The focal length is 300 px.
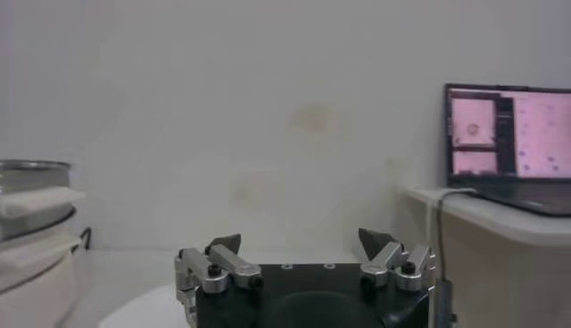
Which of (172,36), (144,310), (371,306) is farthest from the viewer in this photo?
(172,36)

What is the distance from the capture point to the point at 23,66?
2.127ft

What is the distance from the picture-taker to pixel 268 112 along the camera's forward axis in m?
0.697

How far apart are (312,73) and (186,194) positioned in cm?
41.6

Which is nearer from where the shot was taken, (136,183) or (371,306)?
(371,306)

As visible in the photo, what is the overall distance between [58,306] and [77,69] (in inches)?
20.24

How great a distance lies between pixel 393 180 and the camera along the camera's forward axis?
0.743m

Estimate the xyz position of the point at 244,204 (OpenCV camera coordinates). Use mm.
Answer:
(-103, 84, 706)

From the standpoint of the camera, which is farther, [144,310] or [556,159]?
[556,159]

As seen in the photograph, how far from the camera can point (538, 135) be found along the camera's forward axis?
2.495 feet

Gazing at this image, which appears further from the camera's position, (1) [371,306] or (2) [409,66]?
(2) [409,66]

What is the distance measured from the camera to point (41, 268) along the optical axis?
14.90 inches

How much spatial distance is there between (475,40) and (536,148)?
32.1 cm

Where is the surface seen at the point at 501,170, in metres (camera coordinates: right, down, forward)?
(0.541, 0.003, 0.736)

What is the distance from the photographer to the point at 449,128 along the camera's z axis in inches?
29.05

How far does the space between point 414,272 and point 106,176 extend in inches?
27.96

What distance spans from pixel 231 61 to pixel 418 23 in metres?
0.474

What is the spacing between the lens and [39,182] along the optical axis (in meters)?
0.364

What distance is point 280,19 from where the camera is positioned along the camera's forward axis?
686 mm

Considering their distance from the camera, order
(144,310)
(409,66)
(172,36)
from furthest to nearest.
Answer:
1. (409,66)
2. (172,36)
3. (144,310)

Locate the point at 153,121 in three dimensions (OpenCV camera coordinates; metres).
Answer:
(-0.311, -0.110, 0.675)

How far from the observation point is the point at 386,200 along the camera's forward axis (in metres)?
0.745

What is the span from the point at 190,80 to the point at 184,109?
2.63 inches
